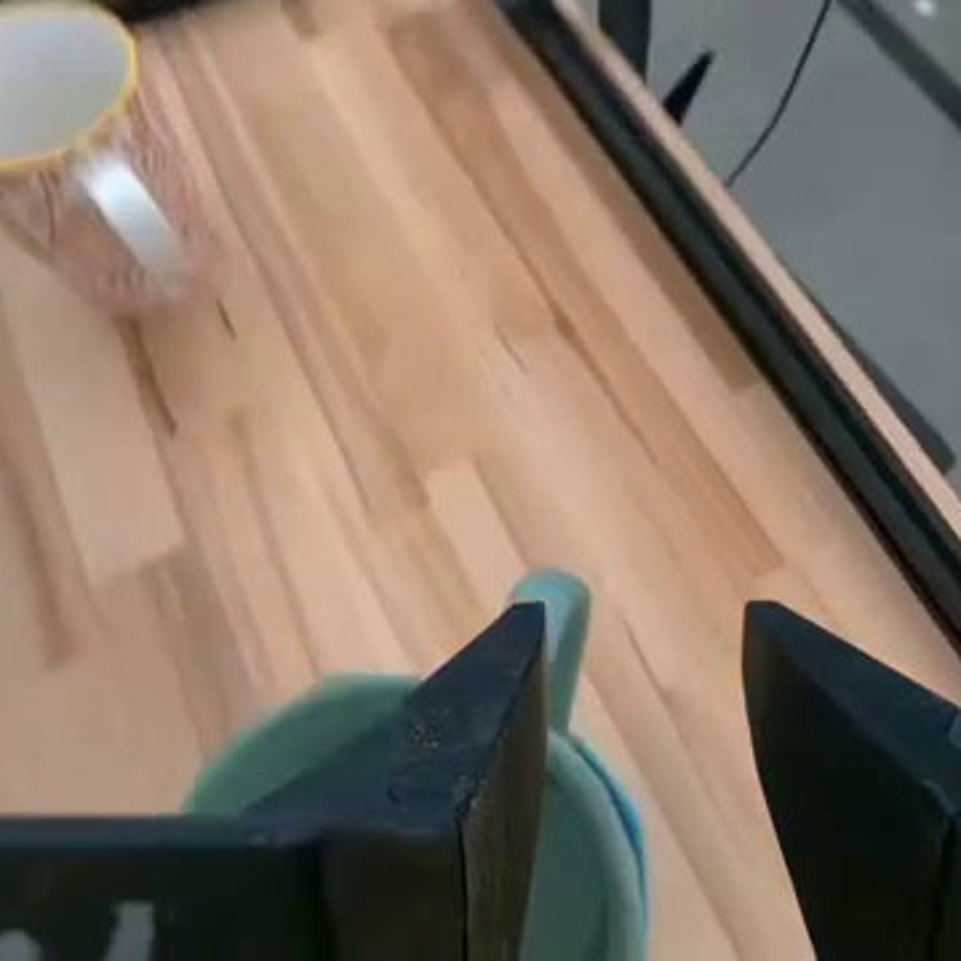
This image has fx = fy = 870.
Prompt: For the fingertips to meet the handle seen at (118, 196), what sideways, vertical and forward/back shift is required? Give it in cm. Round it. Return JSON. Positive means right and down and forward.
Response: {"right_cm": -18, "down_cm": -4, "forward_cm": 24}

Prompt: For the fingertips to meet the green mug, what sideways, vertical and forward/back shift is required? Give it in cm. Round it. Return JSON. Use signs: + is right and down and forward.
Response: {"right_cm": -1, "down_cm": 7, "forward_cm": 2}

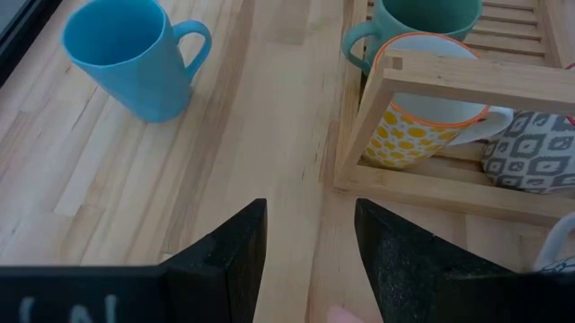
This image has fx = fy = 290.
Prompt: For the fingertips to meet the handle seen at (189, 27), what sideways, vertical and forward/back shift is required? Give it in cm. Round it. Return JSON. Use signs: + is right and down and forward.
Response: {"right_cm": -10, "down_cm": -8, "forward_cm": 19}

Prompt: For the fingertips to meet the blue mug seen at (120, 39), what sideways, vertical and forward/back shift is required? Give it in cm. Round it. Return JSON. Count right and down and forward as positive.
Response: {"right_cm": -18, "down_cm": -7, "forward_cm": 22}

